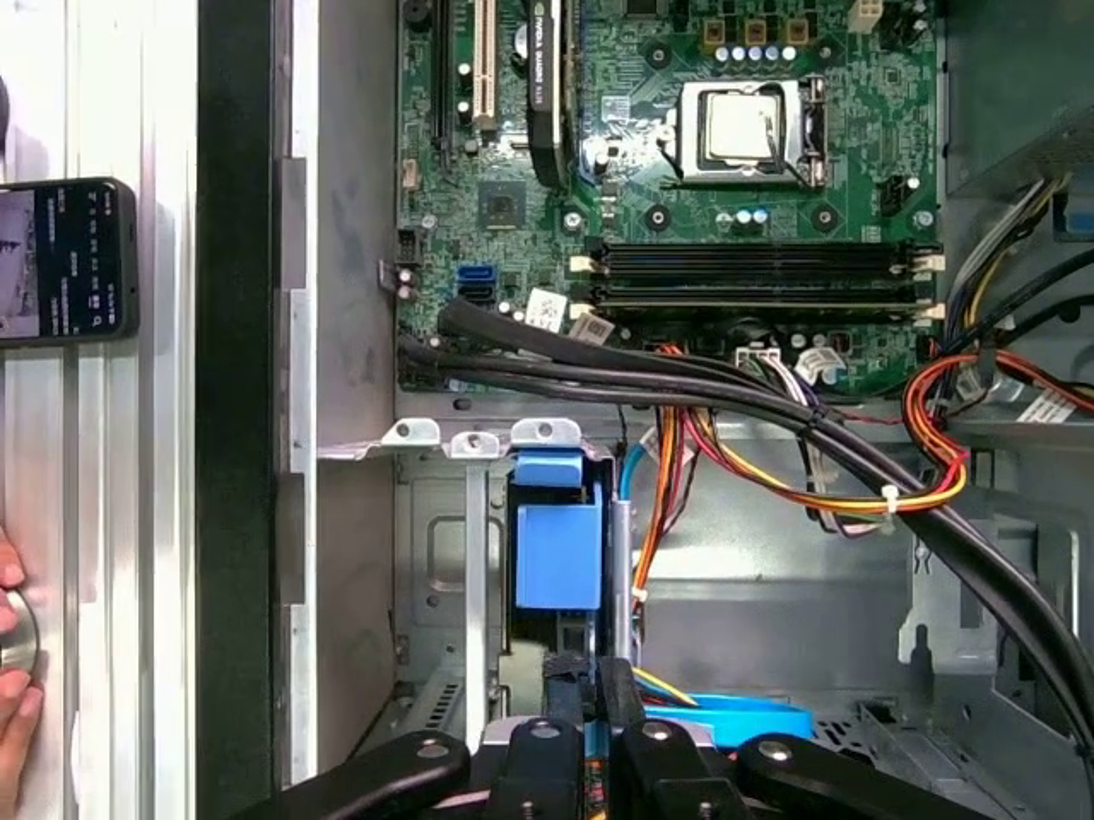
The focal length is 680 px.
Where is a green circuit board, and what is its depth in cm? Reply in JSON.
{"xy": [879, 89], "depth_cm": 30.1}
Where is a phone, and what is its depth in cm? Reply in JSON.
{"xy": [65, 229], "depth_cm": 32.5}
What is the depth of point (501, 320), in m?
0.241
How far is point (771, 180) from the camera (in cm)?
29.8
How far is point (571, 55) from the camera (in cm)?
24.4
